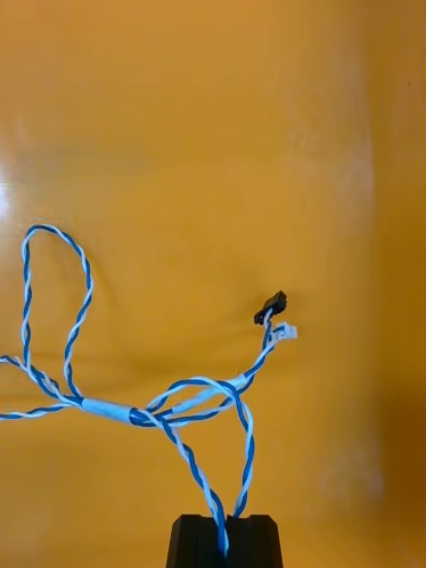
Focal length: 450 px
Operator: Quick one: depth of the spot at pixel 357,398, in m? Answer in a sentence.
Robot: I'd say 0.180 metres.
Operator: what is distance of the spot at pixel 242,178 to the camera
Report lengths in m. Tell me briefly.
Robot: 0.168 metres from the camera.
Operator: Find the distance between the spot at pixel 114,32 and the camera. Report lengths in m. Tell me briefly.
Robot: 0.160 metres or so.
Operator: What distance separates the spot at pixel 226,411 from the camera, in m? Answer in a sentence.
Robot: That's 0.179 metres.
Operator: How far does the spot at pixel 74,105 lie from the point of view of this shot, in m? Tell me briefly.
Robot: Roughly 0.163 metres from the viewpoint.
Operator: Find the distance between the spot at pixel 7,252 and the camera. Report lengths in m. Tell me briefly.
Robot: 0.169 metres from the camera.
